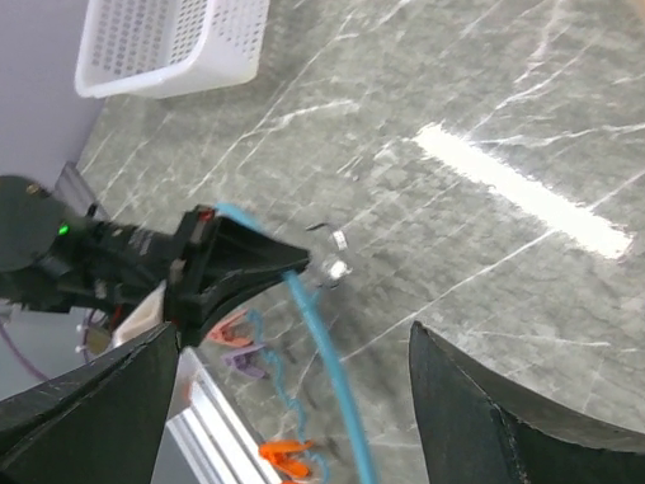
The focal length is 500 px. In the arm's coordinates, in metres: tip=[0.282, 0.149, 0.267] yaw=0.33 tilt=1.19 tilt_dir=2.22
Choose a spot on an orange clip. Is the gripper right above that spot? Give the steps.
Orange clip: pixel (277, 451)
Going straight down, the gripper lands at: (534, 360)
Error right in the image ≈ -0.231 m
Error up in the image ≈ -0.078 m
Image right, in the arm's axes = (cos(yaw), sin(yaw)) = (cos(0.33), sin(0.33)) = (0.946, 0.324)
Image up, in the arm's axes = (-sin(yaw), cos(yaw)) = (-0.324, 0.946)
Move = error right * image right + error up * image up = -0.231 * (0.946, 0.324) + (-0.078) * (-0.324, 0.946) = (-0.193, -0.149) m
Target = tip + move = (0.282, 0.149) + (-0.193, -0.149) = (0.089, 0.000) m
Distance to move = sqrt((-0.193)^2 + (-0.149)^2) = 0.244 m
Lined up (within 0.02 m)? 0.244 >= 0.02, so no
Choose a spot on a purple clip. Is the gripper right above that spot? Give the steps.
Purple clip: pixel (240, 358)
Going straight down, the gripper lands at: (534, 360)
Error right in the image ≈ -0.289 m
Error up in the image ≈ 0.009 m
Image right, in the arm's axes = (cos(yaw), sin(yaw)) = (cos(0.33), sin(0.33)) = (0.946, 0.324)
Image up, in the arm's axes = (-sin(yaw), cos(yaw)) = (-0.324, 0.946)
Move = error right * image right + error up * image up = -0.289 * (0.946, 0.324) + 0.009 * (-0.324, 0.946) = (-0.276, -0.085) m
Target = tip + move = (0.282, 0.149) + (-0.276, -0.085) = (0.006, 0.064) m
Distance to move = sqrt((-0.276)^2 + (-0.085)^2) = 0.289 m
Lined up (within 0.02 m)? 0.289 >= 0.02, so no
